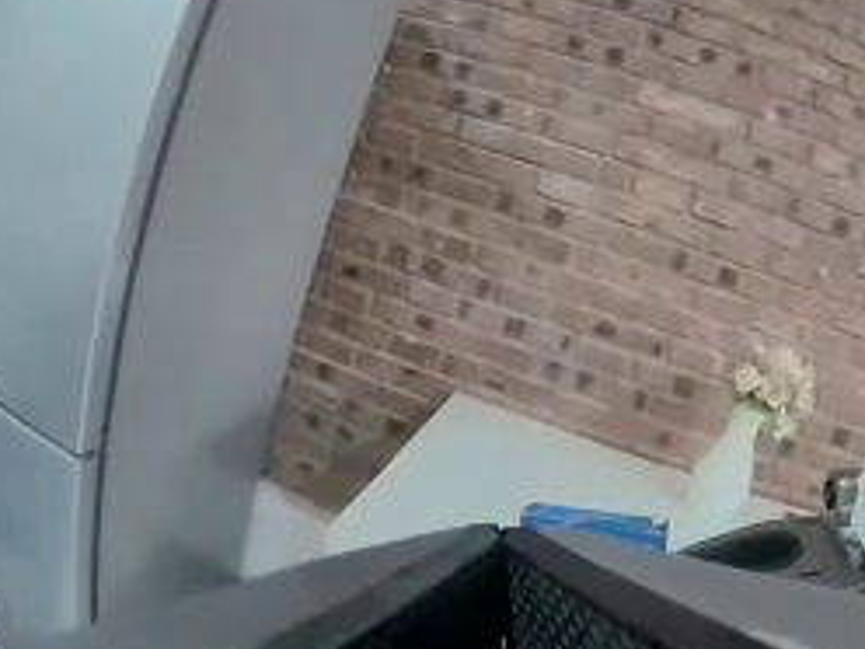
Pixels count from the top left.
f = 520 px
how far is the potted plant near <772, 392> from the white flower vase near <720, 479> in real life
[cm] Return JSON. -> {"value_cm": 18.0}
